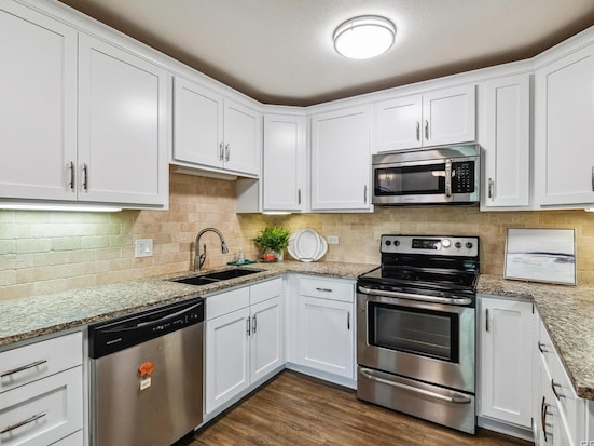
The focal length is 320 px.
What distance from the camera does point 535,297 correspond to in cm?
176

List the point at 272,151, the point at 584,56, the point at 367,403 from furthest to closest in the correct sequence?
the point at 272,151 > the point at 367,403 > the point at 584,56

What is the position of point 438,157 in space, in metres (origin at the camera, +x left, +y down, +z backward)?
(-1.03, -0.48, -2.30)

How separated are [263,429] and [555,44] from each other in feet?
10.2

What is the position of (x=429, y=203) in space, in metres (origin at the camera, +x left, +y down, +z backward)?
(-0.99, -0.14, -2.34)

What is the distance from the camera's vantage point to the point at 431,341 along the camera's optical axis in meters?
2.11

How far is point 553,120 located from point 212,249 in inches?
104

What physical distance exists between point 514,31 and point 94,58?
2.38 m

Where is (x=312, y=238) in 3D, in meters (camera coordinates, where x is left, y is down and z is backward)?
(-0.16, 0.16, -3.24)

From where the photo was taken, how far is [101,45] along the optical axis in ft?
5.69

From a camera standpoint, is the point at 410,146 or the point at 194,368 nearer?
the point at 194,368

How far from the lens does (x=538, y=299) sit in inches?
67.4

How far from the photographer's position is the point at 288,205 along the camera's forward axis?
2965 mm

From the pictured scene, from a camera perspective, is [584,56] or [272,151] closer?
[584,56]

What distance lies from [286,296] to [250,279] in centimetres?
53

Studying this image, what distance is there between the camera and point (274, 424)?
2091 mm

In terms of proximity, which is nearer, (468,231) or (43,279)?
(43,279)

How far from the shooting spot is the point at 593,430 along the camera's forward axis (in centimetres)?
83

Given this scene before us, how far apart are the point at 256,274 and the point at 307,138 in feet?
4.46

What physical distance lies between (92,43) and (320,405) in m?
2.64

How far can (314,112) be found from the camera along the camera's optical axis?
9.61 feet

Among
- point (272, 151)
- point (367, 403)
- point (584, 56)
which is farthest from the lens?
point (272, 151)

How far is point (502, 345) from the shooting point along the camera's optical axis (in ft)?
6.31
